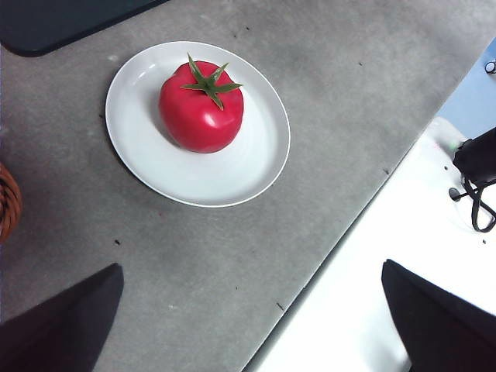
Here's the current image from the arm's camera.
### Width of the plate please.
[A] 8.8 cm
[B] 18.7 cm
[B] 18.7 cm

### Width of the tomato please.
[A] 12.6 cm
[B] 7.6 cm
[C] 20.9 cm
[B] 7.6 cm

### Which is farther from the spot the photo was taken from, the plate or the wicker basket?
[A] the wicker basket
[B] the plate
[B] the plate

